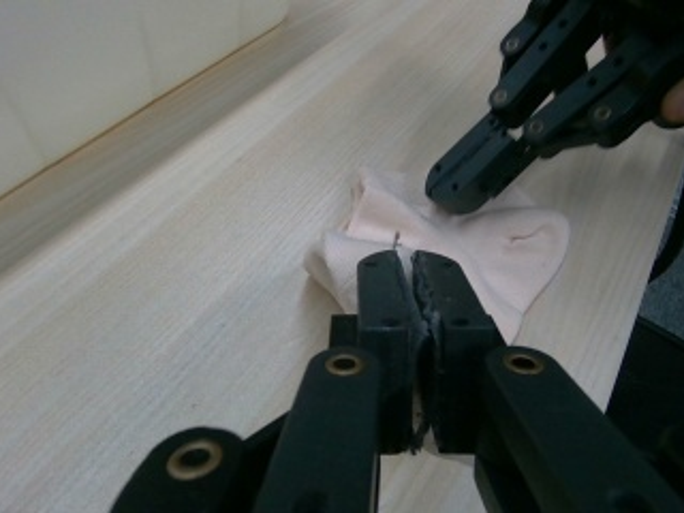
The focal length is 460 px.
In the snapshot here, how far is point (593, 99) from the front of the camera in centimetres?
15.6

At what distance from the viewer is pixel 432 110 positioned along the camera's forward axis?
0.254 m

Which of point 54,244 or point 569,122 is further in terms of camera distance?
point 54,244

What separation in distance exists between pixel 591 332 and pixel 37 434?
20.9cm

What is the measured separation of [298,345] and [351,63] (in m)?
0.172

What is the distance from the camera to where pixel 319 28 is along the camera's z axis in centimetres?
27.8

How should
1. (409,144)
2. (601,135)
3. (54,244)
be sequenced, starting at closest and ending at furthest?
(601,135)
(54,244)
(409,144)

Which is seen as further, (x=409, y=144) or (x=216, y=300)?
(x=409, y=144)

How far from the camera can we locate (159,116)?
0.730ft

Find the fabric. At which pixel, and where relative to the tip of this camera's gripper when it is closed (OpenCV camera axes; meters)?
(511, 242), offset (0.059, -0.013, 0.090)

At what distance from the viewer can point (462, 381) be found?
0.071 meters

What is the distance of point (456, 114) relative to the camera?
0.835ft

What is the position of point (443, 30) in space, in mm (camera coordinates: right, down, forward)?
(67, -148, 298)

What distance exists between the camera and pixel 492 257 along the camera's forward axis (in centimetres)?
20.0

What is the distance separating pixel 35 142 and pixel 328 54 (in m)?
0.156

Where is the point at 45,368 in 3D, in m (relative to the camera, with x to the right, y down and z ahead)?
(-0.099, 0.038, 0.159)

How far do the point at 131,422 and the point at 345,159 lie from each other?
0.142 m

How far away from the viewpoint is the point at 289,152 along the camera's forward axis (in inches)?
8.76
